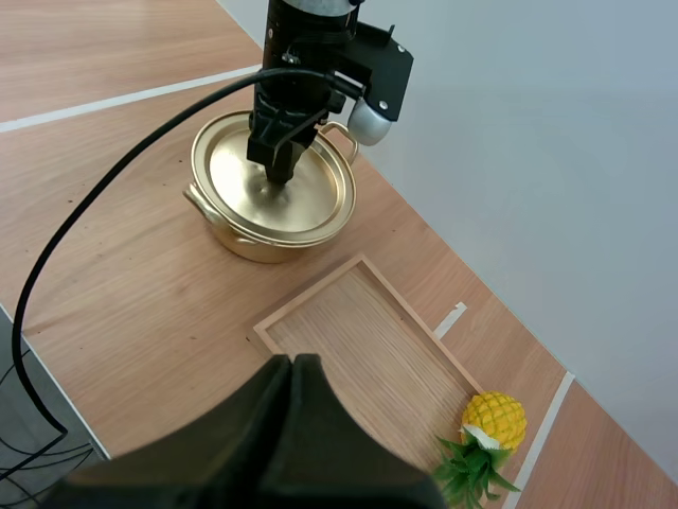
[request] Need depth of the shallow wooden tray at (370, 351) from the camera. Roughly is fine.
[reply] around 0.43 metres
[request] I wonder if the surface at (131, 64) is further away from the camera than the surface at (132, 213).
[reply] yes
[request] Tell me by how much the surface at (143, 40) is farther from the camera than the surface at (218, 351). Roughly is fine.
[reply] around 0.16 metres
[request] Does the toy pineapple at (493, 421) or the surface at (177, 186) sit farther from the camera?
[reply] the surface at (177, 186)
